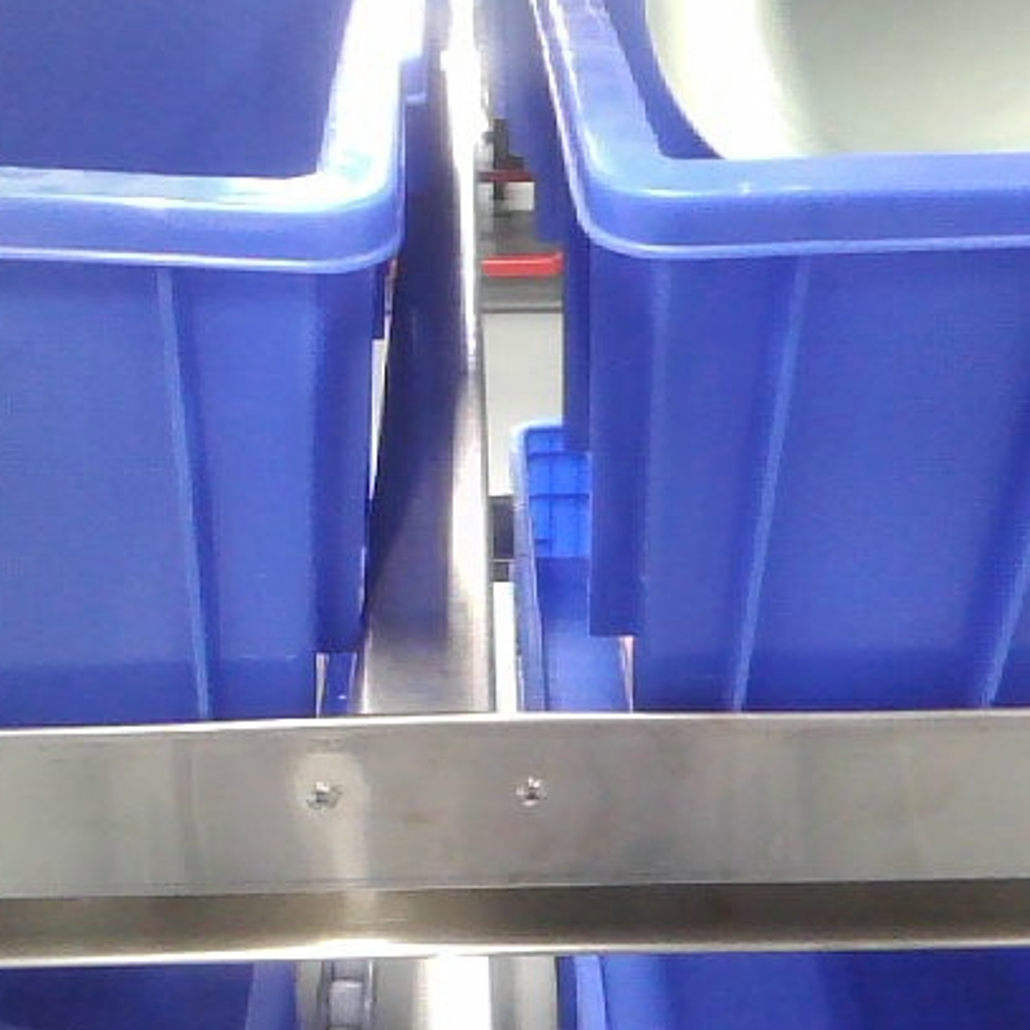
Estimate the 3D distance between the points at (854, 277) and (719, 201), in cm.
4.5
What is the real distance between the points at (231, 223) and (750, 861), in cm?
23.4
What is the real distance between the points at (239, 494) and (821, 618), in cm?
15.4
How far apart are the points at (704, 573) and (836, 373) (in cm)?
6.3
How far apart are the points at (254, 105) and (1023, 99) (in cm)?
33.1
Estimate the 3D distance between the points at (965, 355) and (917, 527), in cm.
4.9
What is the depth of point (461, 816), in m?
0.35
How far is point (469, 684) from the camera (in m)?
0.34
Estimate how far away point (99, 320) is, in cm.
27.8
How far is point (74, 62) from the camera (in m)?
0.57
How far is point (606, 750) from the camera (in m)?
0.33
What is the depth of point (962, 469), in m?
0.31
